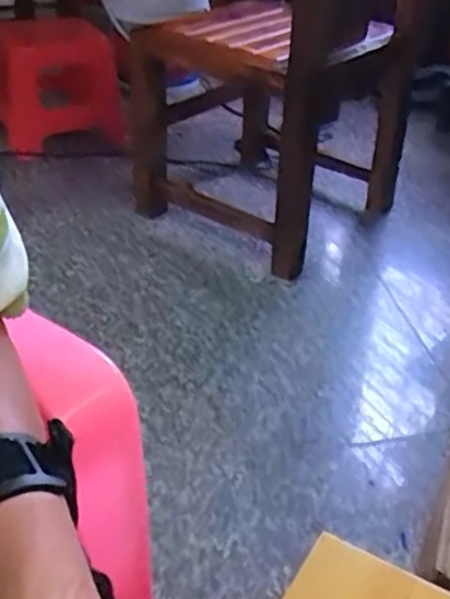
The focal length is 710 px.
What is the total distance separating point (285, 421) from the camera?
3.471 feet

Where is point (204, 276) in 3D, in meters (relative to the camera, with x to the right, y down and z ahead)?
(-0.038, -0.044, 1.352)

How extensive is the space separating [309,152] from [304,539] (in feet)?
2.179

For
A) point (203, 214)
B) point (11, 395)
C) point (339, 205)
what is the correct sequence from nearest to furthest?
point (11, 395) < point (203, 214) < point (339, 205)

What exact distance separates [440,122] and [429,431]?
1222mm

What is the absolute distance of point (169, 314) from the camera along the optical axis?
4.182ft

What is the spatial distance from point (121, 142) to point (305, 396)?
868mm

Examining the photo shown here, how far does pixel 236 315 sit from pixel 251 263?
180mm

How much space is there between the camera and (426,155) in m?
1.727

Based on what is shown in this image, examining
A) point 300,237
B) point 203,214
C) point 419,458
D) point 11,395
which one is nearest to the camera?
point 11,395

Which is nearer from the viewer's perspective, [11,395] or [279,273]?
[11,395]

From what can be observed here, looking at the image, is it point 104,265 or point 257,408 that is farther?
point 104,265

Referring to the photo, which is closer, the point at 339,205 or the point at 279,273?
the point at 279,273

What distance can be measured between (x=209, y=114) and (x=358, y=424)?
1.230 m

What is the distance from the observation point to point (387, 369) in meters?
1.184

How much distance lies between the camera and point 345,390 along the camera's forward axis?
111.6 cm

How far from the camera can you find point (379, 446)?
1.009m

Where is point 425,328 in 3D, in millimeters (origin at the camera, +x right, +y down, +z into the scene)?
(346, 51, 1216)

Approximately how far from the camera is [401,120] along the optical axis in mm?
1477

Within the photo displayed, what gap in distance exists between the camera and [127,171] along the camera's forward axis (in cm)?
161.0

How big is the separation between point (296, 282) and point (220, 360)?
25.9 centimetres

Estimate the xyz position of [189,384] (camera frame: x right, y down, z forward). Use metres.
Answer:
(-0.055, 0.133, 1.130)

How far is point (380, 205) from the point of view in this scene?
150.4cm
